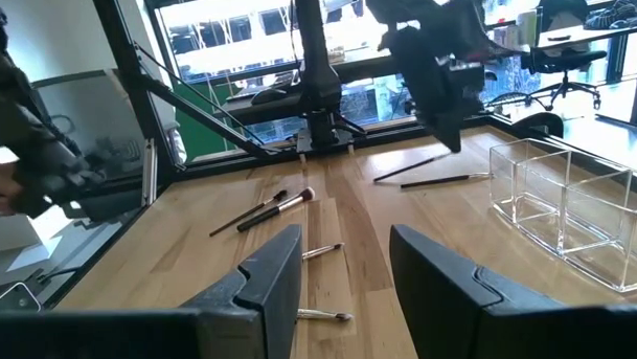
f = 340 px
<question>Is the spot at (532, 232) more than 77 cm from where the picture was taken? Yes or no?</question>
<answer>No.</answer>
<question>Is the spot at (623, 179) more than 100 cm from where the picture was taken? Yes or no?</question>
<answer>No.</answer>
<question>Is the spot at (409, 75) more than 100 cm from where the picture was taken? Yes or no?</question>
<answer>No.</answer>
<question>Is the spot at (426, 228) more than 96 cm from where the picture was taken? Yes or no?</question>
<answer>No.</answer>
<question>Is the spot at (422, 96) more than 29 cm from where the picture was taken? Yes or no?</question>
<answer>Yes.</answer>
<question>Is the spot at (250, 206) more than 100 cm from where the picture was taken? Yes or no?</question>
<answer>No.</answer>
